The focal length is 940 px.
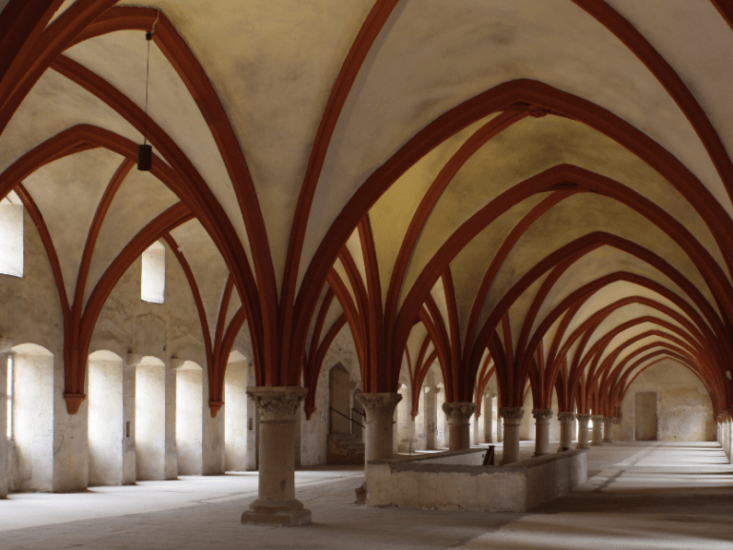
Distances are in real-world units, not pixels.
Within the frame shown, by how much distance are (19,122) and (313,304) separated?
5.20 meters

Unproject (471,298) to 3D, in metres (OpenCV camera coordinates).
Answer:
(2.36, 0.53, 21.04)

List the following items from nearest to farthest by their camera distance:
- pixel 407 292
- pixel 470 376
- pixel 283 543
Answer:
pixel 283 543 < pixel 407 292 < pixel 470 376

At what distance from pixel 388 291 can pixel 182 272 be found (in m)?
8.24

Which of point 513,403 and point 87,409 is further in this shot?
point 513,403

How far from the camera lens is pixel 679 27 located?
916 centimetres

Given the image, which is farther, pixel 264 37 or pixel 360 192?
pixel 360 192

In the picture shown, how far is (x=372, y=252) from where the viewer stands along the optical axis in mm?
16976

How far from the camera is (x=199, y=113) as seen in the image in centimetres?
1192

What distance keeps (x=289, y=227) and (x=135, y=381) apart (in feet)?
35.3

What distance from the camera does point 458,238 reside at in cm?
1736

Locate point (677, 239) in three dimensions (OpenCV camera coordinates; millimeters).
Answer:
(5762, -658, 17278)

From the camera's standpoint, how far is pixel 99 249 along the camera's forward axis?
19500 mm

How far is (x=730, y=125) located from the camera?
33.4 ft

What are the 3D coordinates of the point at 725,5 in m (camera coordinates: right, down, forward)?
(2.38, -1.79, 6.16)

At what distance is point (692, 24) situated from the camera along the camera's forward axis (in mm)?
8958

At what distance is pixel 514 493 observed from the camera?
14.2 meters

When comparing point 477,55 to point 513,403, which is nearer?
point 477,55

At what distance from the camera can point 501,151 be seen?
1612 cm

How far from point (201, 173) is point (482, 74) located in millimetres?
4039

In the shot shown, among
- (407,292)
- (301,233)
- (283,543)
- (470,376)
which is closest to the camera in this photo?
(283,543)

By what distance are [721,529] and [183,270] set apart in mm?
15261

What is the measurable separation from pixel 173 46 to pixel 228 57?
27.0 inches
